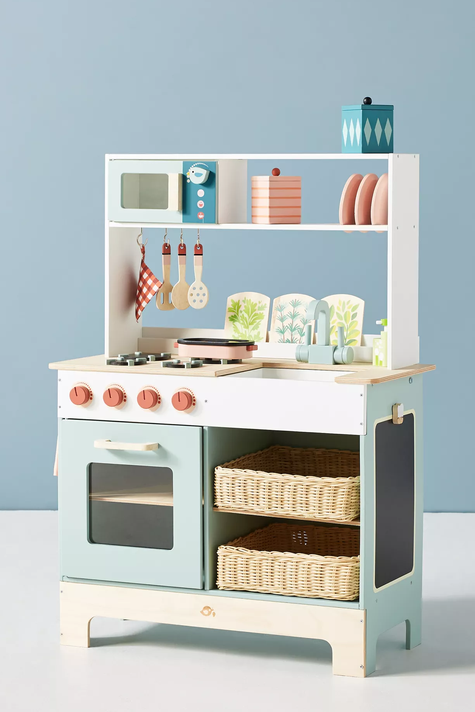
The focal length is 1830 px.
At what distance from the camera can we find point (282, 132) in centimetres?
833

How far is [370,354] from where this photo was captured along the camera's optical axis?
5742 mm

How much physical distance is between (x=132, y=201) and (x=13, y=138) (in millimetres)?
2732

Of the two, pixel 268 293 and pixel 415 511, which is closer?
pixel 415 511

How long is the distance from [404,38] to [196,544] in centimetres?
358

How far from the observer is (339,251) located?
27.2 feet

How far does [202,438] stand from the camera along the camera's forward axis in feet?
17.3

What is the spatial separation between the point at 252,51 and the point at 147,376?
129 inches

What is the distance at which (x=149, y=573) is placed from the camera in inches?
213

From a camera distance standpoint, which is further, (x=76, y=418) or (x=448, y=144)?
(x=448, y=144)

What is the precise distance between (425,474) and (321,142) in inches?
62.7

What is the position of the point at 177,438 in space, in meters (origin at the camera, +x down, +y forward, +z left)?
(0.24, 5.31, 0.18)

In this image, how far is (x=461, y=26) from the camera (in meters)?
8.12

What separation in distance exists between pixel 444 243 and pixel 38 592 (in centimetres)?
270

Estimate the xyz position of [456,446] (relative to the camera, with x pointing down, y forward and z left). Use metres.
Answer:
(0.41, 8.37, -1.00)

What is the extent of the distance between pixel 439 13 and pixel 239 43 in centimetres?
92

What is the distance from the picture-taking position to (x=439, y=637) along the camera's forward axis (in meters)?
5.76

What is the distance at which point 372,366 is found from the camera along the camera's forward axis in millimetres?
5577

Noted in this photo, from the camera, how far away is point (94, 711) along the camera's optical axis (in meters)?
4.76

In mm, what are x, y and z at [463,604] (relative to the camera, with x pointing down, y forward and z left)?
(862, 6359, -787)

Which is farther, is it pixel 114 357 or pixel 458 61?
pixel 458 61
